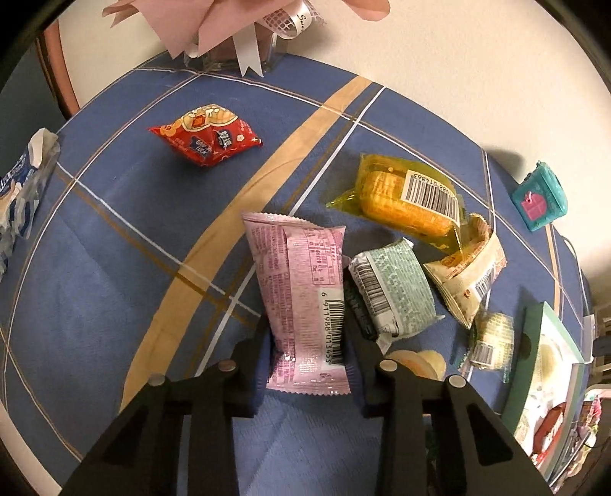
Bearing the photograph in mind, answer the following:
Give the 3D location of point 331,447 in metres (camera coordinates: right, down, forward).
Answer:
(0.018, 0.122, 0.118)

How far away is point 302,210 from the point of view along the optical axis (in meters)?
0.173

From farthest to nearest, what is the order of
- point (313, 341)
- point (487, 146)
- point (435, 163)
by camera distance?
point (487, 146) → point (435, 163) → point (313, 341)

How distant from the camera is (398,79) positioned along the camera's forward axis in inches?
10.34

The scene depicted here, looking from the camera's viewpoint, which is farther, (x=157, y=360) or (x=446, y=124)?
(x=446, y=124)

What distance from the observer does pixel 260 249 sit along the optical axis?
124 mm

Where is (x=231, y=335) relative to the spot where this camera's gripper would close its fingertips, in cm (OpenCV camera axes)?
(-4.4, 1.1, 0.5)

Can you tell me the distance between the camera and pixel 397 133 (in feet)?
0.759

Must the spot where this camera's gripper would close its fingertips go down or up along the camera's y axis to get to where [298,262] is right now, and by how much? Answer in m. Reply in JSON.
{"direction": "up", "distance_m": 0.035}

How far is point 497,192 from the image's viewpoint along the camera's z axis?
0.239m

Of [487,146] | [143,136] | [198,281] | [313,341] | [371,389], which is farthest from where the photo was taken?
[487,146]

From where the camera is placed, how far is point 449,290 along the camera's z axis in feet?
0.497

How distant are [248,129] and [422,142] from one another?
206mm

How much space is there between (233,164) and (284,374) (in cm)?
16.3

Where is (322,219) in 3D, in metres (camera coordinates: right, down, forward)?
(0.014, -0.031, 0.173)

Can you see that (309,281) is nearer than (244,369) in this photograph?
No

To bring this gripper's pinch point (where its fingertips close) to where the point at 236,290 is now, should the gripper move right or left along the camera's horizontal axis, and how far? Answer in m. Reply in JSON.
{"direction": "left", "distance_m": 0.043}

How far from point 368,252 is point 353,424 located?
0.378ft

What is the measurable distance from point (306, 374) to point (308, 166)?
161 millimetres

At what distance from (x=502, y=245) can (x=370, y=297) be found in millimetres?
214

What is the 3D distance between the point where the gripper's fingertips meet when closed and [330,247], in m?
0.045

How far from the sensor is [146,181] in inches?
6.34

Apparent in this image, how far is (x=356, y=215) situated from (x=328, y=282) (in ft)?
0.246

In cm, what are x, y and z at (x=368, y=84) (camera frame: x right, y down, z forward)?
(9.8, -27.3, 27.3)

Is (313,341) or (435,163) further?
(435,163)

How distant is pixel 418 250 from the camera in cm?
17.4

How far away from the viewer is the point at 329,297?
0.112 m
